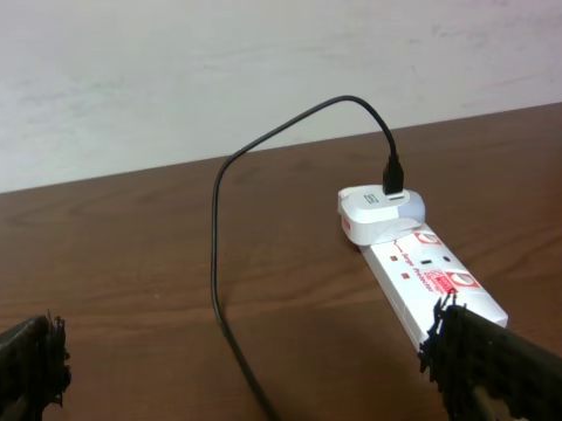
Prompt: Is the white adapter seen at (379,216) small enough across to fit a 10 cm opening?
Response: yep

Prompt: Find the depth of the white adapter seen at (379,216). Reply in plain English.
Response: Measured from the camera, the white adapter seen at (379,216) is 34 cm away.

